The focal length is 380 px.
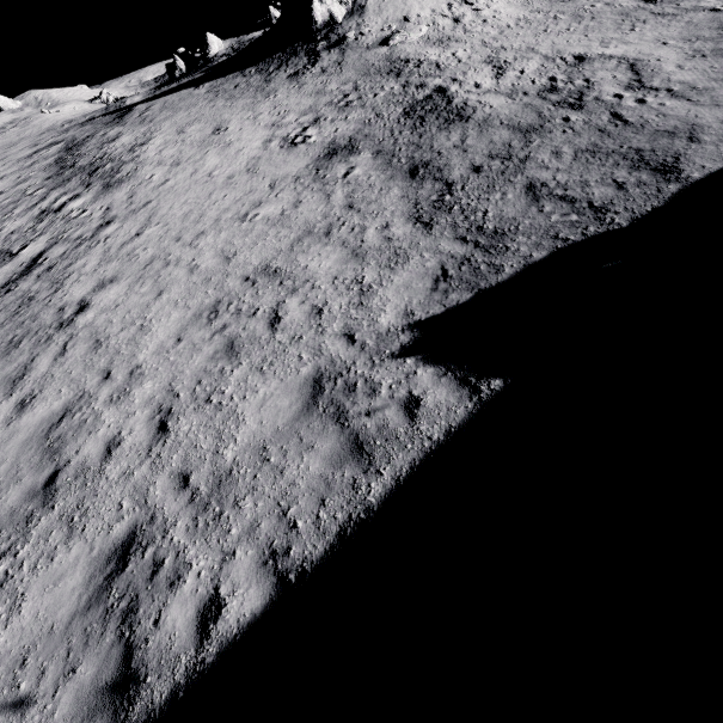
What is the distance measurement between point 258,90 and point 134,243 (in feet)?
53.6

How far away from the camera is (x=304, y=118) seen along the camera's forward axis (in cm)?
1858

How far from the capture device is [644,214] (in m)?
8.65

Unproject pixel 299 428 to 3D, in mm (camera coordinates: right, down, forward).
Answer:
(-1112, 1197, 6789)

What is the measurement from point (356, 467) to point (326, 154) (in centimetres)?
1360

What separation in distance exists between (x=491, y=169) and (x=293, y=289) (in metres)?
7.41

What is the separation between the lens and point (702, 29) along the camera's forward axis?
52.8 ft

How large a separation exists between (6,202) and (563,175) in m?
24.5

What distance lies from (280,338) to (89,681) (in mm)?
6138

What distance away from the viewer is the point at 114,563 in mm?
5729

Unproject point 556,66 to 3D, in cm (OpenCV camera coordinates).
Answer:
(846, -1282, 1691)

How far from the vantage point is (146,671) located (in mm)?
4587

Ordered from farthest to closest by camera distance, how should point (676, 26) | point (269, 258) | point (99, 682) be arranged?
point (676, 26)
point (269, 258)
point (99, 682)

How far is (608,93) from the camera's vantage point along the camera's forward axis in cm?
1389

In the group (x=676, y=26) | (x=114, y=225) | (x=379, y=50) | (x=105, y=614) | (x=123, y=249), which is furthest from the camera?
(x=379, y=50)

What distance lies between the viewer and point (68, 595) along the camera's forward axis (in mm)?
5508

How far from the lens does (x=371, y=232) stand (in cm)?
1087

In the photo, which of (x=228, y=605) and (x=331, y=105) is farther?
(x=331, y=105)

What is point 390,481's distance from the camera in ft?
18.5

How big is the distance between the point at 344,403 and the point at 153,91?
149ft

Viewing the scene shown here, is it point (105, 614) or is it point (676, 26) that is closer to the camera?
point (105, 614)

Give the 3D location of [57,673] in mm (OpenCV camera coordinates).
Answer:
(-3899, 4007, 4796)
